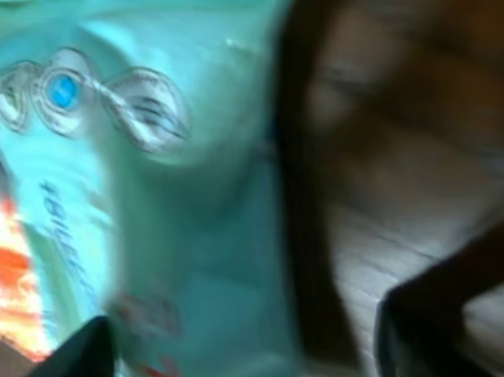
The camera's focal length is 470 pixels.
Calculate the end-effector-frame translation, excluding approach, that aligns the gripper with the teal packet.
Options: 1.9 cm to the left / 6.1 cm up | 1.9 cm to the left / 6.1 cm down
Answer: 1.9 cm to the left / 6.1 cm up
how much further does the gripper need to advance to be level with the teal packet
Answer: 1.0 cm
